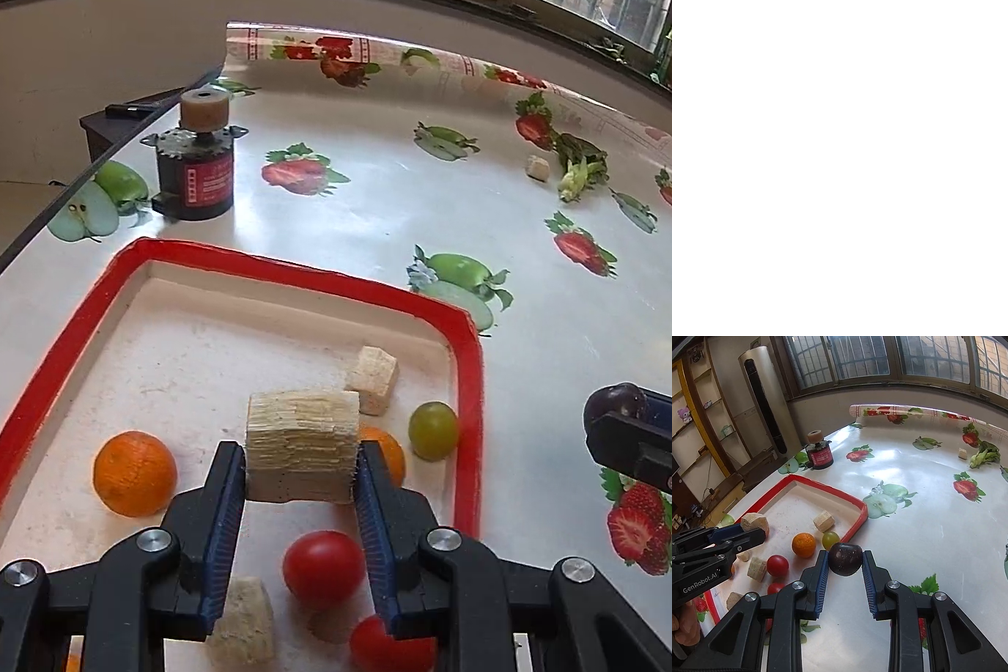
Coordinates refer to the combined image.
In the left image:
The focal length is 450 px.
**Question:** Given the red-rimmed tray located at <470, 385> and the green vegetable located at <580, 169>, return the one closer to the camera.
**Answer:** The red-rimmed tray.

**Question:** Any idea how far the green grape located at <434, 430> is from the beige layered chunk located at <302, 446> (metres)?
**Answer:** Approx. 0.113m.

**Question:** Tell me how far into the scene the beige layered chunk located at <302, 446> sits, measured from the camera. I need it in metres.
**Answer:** Approx. 0.105m.

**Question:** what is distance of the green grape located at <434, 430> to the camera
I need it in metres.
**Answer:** Approx. 0.198m.

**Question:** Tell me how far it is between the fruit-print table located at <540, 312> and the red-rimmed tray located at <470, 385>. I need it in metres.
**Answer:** Approx. 0.119m.

